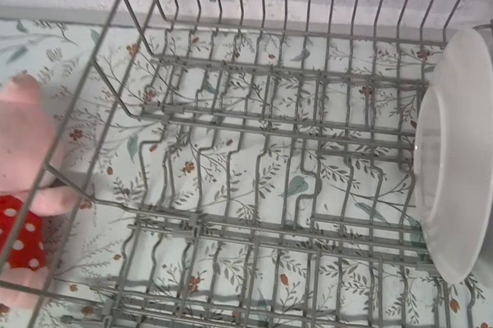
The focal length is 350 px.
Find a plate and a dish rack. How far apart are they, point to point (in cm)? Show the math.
Plate: pixel (456, 123), depth ≈ 21.9 cm
Dish rack: pixel (260, 90), depth ≈ 41.7 cm
Difference in the image plane ≈ 14.3 cm
Depth difference = 41.7 − 21.9 = 19.8 cm
Total distance = √(difference in the image plane² + depth difference²) = √(14.3² + 19.8²) = 24.4 cm
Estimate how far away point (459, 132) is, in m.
0.215
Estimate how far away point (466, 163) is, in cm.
20.8
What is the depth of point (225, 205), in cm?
35.8
